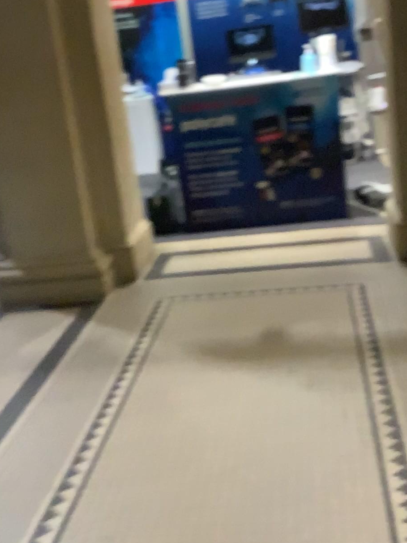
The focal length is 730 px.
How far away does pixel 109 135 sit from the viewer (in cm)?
454

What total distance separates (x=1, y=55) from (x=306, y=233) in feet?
7.23

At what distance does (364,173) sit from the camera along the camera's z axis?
4.53 metres

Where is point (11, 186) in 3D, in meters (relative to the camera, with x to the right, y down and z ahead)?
(-1.16, -0.51, 4.37)

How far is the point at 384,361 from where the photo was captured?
10.5 ft

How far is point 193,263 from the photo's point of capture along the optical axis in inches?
186

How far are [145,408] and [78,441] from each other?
33 cm

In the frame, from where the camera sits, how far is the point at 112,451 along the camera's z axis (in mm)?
2795

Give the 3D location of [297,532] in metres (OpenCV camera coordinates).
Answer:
(0.28, 0.77, 2.24)

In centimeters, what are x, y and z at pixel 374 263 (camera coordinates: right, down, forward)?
(103, -5, 441)

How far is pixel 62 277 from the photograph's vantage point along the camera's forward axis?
181 inches

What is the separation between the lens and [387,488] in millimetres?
2372

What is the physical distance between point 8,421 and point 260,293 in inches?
64.9

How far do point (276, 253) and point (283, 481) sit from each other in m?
2.34

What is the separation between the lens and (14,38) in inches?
163

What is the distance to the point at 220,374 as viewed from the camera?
3288 millimetres

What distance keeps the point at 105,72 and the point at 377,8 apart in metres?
1.68

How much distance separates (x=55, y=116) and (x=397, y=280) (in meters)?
2.25
